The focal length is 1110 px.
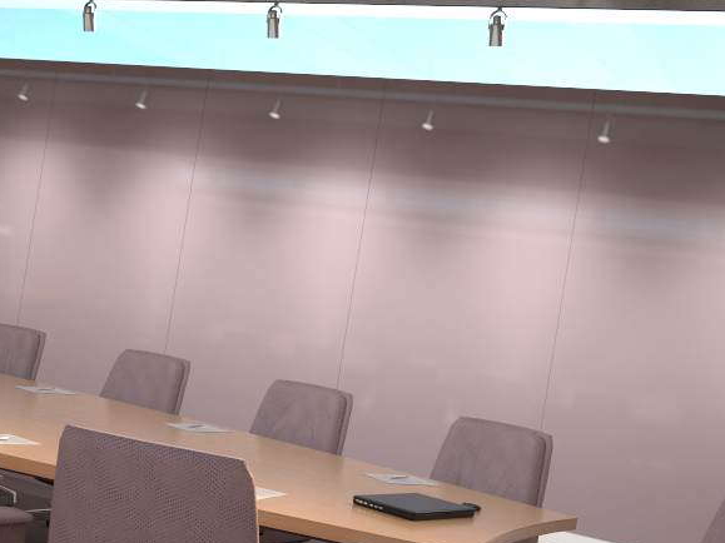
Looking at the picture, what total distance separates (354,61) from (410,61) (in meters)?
0.47

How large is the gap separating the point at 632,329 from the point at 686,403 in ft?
1.90

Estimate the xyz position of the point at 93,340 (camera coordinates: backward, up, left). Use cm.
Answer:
(-906, -57, 219)

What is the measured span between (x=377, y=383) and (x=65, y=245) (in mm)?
3104

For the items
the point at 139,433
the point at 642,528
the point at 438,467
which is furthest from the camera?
the point at 642,528

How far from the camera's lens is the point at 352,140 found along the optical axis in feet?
26.9

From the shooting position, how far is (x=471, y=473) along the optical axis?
14.9 feet

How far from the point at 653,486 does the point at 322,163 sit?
10.9ft

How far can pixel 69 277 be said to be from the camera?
9241mm

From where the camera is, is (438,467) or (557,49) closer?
(438,467)

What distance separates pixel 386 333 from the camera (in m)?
7.90

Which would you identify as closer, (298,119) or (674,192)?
(674,192)

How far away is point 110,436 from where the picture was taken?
245cm

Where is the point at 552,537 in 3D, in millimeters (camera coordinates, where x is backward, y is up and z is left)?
(-7206, -1749, -1251)

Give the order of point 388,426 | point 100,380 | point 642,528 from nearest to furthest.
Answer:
point 642,528 < point 388,426 < point 100,380

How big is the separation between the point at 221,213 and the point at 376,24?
6.14 ft

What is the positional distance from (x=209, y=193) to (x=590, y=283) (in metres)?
3.12

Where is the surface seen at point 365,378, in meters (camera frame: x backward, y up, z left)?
(-7.94, -0.77, -0.02)

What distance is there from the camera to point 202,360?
28.1 ft

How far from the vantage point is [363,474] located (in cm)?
387

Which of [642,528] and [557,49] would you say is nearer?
[642,528]

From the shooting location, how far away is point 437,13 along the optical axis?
8366 millimetres

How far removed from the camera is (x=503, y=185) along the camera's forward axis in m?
7.63
